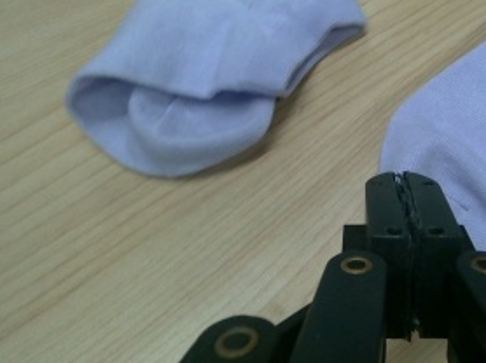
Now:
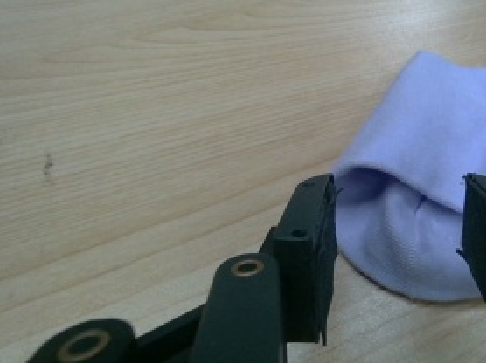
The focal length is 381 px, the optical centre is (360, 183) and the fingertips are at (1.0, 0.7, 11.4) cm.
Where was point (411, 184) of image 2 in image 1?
[143, 84]
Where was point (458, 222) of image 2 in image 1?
[212, 108]
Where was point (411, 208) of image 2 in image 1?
[161, 106]
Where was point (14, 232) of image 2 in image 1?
out of view
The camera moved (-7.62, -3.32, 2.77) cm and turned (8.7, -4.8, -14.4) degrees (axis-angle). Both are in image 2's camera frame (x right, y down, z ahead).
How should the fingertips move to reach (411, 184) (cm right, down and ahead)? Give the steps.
Same point in image 1: (143, 84)
Lens distortion: small
With the camera's turn undone = (143, 84) rotated by (-8.7, 4.8, 14.4) degrees = (212, 103)
Parallax in x = 212 − 411 = -199 px
Pixels from centre = 212 − 360 = -148 px
Depth = (focal length × move right − pixels from centre × move ahead) ÷ parallax = (381 × (-7.62) − (-148) × 2.77) ÷ (-199) = (-2903.22 − (-409.96)) ÷ (-199) = -2493.26 ÷ (-199) = 12.5 cm
Right of the camera = (x − centre x) × depth ÷ focal length = (411 − 360) × 12.5 ÷ 381 = 1.7 cm
Down from the camera = (y − centre y) × depth ÷ focal length = (184 − 183) × 12.5 ÷ 381 = 0.0 cm
From the fingertips = (right, down, depth) − fingertips = (1.7, 0.0, 12.5) − (1.0, 0.7, 11.4) = (0.7, -0.7, 1.1) cm
Would the fingertips close on that exact spot? maybe
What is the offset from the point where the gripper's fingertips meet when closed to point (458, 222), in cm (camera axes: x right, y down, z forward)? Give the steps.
Same point in image 1: (212, 108)
Lens distortion: small
With the camera's turn undone = (212, 108) rotated by (-8.7, 4.8, 14.4) degrees = (265, 139)
Parallax in x = 265 − 458 = -193 px
Pixels from centre = 265 − 360 = -95 px
Depth = (focal length × move right − pixels from centre × move ahead) ÷ parallax = (381 × (-7.62) − (-95) × 2.77) ÷ (-193) = (-2903.22 − (-263.15)) ÷ (-193) = -2640.07 ÷ (-193) = 13.7 cm
Right of the camera = (x − centre x) × depth ÷ focal length = (458 − 360) × 13.7 ÷ 381 = 3.5 cm
Down from the camera = (y − centre y) × depth ÷ focal length = (222 − 183) × 13.7 ÷ 381 = 1.4 cm
From the fingertips = (right, down, depth) − fingertips = (3.5, 1.4, 13.7) − (1.0, 0.7, 11.4) = (2.5, 0.7, 2.3) cm
Would the fingertips close on that exact spot? no
